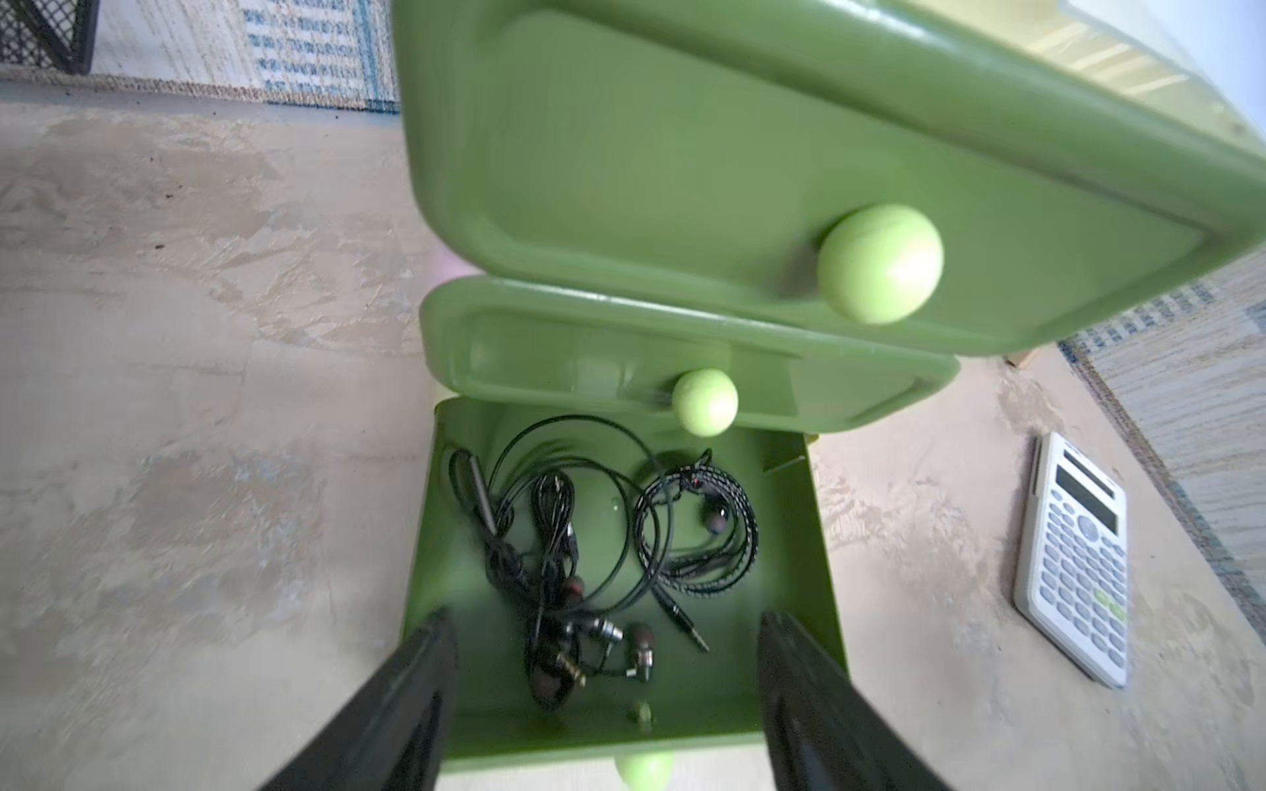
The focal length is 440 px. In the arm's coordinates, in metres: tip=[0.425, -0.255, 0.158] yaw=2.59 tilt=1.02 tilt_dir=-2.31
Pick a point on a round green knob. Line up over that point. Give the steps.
Round green knob: at (881, 256)
Going straight down, the gripper lands at: (530, 648)
Error right in the image ≈ 0.038 m
Error up in the image ≈ 0.061 m
Image right, in the arm's axes = (cos(yaw), sin(yaw)) = (cos(2.59), sin(2.59)) = (-0.852, 0.524)
Image up, in the arm's axes = (-sin(yaw), cos(yaw)) = (-0.524, -0.852)
Move = error right × image right + error up × image up = 0.038 × (-0.852, 0.524) + 0.061 × (-0.524, -0.852) = (-0.064, -0.032) m
Target = tip + move = (0.425, -0.255) + (-0.064, -0.032) = (0.361, -0.287) m
Distance to move = √((-0.064)² + (-0.032)²) = 0.072 m
Lined up to begin with (within 0.02 m)? 0.072 ≥ 0.02, so no
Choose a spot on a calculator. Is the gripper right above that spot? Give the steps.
Calculator: at (1070, 575)
Going straight down, the gripper lands at: (530, 648)
Error right in the image ≈ 0.375 m
Error up in the image ≈ 0.044 m
Image right, in the arm's axes = (cos(yaw), sin(yaw)) = (cos(2.59), sin(2.59)) = (-0.852, 0.524)
Image up, in the arm's axes = (-sin(yaw), cos(yaw)) = (-0.524, -0.852)
Move = error right × image right + error up × image up = 0.375 × (-0.852, 0.524) + 0.044 × (-0.524, -0.852) = (-0.343, 0.159) m
Target = tip + move = (0.425, -0.255) + (-0.343, 0.159) = (0.082, -0.096) m
Distance to move = √((-0.343)² + 0.159²) = 0.378 m
Lined up (within 0.02 m)? 0.378 ≥ 0.02, so no
